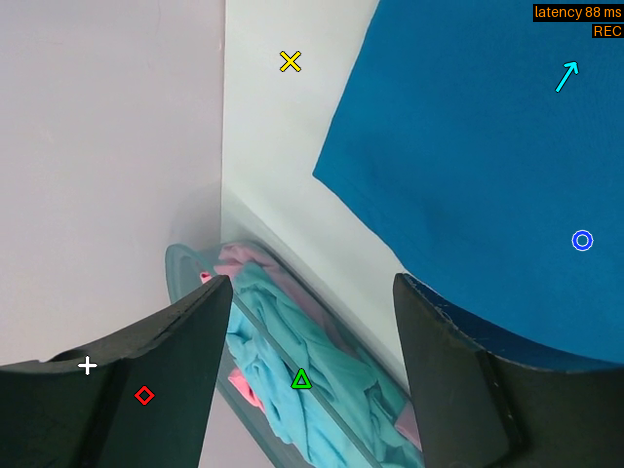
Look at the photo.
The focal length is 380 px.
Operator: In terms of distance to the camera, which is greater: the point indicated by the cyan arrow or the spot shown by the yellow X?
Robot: the spot shown by the yellow X
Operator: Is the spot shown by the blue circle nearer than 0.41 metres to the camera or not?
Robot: yes
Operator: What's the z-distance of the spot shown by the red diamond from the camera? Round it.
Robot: 0.07 metres
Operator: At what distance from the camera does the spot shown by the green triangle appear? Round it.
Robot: 0.28 metres
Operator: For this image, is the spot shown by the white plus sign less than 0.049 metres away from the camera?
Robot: no
